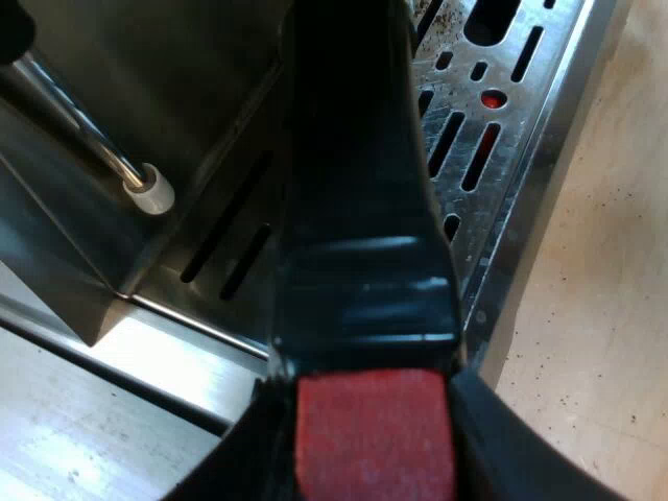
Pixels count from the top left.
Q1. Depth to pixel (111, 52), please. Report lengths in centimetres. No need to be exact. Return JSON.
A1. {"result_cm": 18}

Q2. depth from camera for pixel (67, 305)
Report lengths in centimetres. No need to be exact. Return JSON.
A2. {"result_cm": 20}

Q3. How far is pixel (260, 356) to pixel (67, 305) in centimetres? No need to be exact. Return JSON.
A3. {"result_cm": 6}

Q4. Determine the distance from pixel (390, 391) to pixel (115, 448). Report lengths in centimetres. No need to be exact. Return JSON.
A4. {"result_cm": 15}

